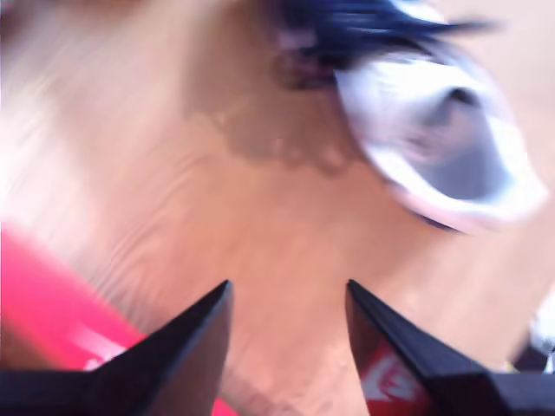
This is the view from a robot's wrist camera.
The distance from the camera to the surface at x=415, y=286 is 306 millimetres.
The distance from the camera to the surface at x=468, y=401 is 61 millimetres.
The distance from the camera to the surface at x=342, y=394 is 313 millimetres.
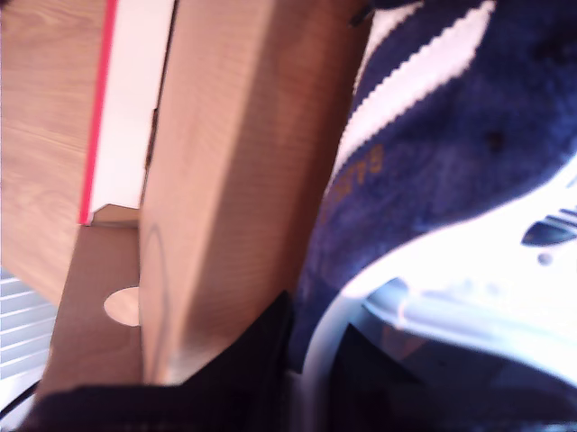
The distance from the camera to the surface at x=563, y=414 is 53 millimetres.
The distance from the camera to the surface at x=434, y=157 is 74 millimetres.
The distance from the camera to the surface at x=452, y=117 is 72 millimetres.
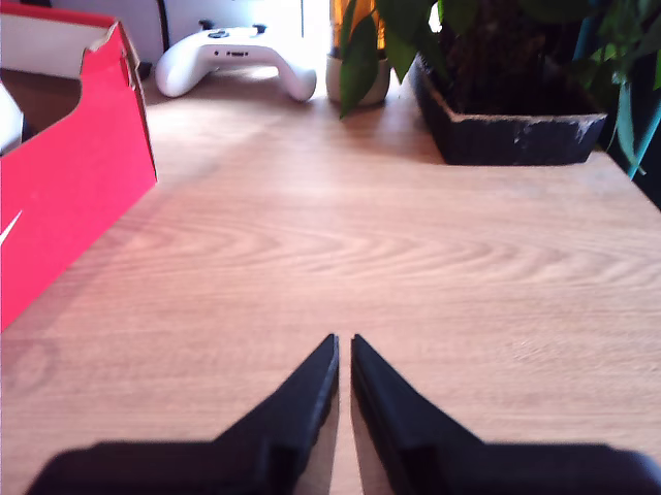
The distance from the camera to the surface at x=61, y=36 is 283 millimetres.
The distance from the camera to the surface at x=249, y=435 is 80 millimetres.
The distance from the camera to the surface at x=504, y=22 is 373 millimetres.
